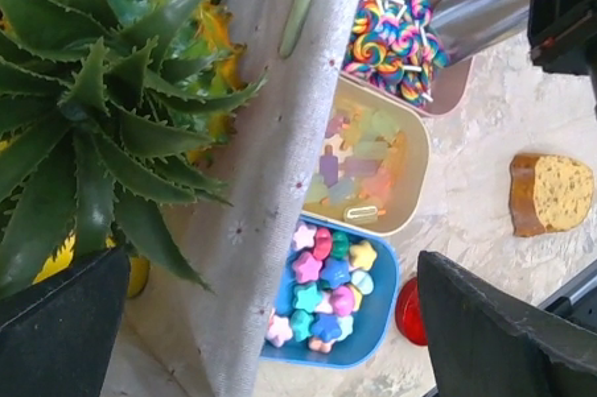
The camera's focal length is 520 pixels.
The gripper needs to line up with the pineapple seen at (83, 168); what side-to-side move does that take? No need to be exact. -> 2in to the left
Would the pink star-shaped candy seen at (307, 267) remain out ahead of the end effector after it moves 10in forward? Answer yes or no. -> no
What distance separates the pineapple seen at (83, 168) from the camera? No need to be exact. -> 5in
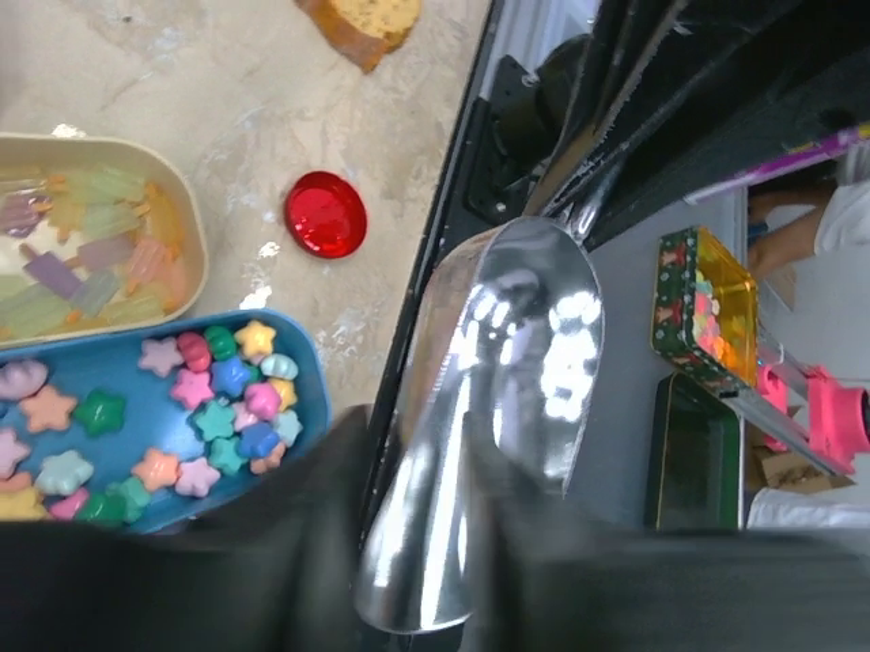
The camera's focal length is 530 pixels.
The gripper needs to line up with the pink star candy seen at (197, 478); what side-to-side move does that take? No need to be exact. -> 5in to the left
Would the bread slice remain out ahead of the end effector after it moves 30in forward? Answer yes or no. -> no
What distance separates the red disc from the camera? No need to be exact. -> 16in
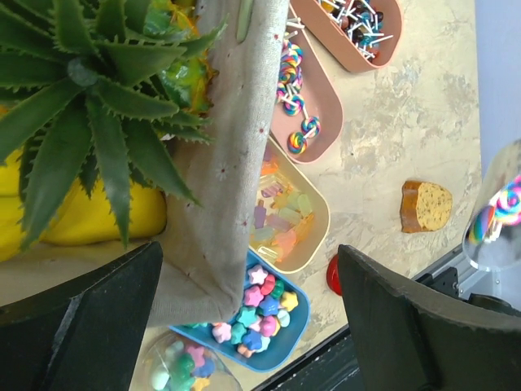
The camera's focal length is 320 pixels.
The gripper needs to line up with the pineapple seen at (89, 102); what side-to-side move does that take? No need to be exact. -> 2in to the left
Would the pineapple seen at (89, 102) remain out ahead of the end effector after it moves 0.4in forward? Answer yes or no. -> yes
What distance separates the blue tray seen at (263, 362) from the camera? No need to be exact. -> 14in
